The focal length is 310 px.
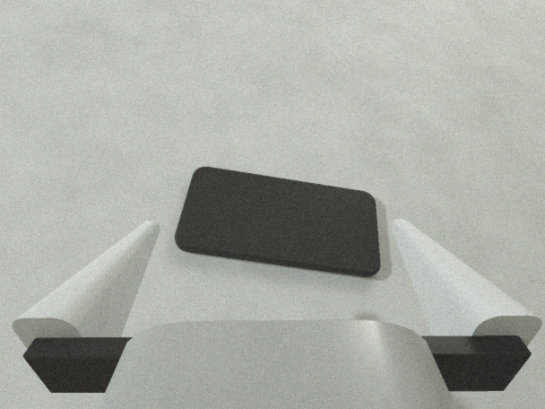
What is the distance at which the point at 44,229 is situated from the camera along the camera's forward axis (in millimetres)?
219

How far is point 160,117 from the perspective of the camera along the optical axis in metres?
0.283

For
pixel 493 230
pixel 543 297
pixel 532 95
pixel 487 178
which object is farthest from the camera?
pixel 532 95

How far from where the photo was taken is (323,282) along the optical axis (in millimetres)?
224

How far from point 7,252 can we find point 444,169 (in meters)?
0.359

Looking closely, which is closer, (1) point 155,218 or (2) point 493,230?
(1) point 155,218

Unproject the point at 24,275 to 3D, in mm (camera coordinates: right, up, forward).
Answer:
(-162, -47, 202)

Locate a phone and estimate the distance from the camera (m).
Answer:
(280, 222), 0.234 m

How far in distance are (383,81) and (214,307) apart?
30.3 cm

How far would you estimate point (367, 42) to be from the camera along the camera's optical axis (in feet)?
1.266

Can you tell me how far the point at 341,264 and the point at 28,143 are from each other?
0.268 meters

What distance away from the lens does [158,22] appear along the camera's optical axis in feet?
1.162

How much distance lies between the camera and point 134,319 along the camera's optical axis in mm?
197

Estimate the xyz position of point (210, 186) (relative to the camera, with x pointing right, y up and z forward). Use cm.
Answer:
(-4.9, 1.4, 24.3)

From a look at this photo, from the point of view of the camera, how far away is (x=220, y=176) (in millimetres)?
249

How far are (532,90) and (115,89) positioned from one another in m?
0.479

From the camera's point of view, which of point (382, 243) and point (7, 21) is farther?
point (7, 21)

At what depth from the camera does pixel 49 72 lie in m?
0.295
